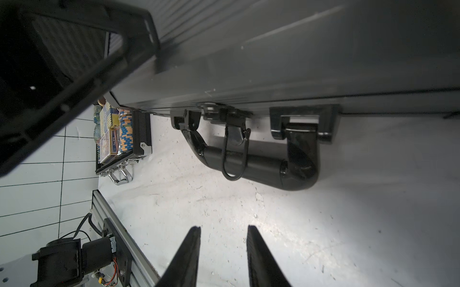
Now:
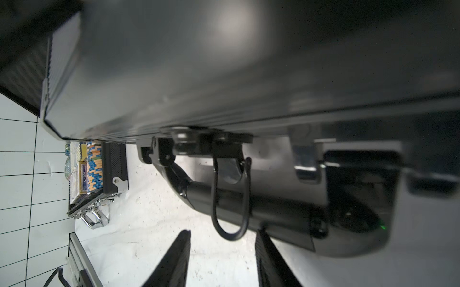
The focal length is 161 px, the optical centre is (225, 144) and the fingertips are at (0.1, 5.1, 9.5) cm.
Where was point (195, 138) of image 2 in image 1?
[218, 111]
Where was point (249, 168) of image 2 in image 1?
[248, 135]
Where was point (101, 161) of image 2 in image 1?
[131, 128]
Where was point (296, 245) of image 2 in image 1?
[272, 185]
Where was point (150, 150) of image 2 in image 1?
[181, 119]
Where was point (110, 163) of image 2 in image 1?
[138, 131]
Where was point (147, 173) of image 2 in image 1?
[169, 141]
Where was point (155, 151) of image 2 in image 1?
[185, 120]
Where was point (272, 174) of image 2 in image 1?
[264, 142]
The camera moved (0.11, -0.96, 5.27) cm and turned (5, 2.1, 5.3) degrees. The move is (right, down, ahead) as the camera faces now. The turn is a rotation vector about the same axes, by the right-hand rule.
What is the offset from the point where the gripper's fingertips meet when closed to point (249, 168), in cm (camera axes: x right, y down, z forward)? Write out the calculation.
Match in image 1: (248, 135)
Lens distortion: small, but non-square pixels can throw off triangulation
Depth by eye ≈ 9.8 cm
Right of the camera ≈ 1.4 cm
Down from the camera ≈ 1.3 cm
From the fingertips = (right, down, depth) - fingertips = (1.4, 1.3, 9.8) - (0.1, 5.1, 9.5) = (1.3, -3.8, 0.3) cm
Would the fingertips close on that exact spot? no
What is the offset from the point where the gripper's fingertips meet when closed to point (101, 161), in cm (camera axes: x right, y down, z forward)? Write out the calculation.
Match in image 1: (131, 128)
Lens distortion: small
Corrected for the turn = (131, 128) rotated by (-5, -2.1, -5.3) degrees = (123, 151)
Shift in x = 123 - 101 = 22 px
Pixels from centre = 123 - 225 = -102 px
Depth = (focal length * move right - pixels from centre * move ahead) / shift = (161 * 0.11 - (-102) * 5.27) / 22 = (17.71 - (-537.54)) / 22 = 555.25 / 22 = 25.2 cm
Right of the camera ≈ -19.5 cm
Down from the camera ≈ 2.5 cm
From the fingertips = (right, down, depth) - fingertips = (-19.5, 2.5, 25.2) - (0.1, 5.1, 9.5) = (-19.6, -2.6, 15.7) cm
Would the fingertips close on that exact spot? no
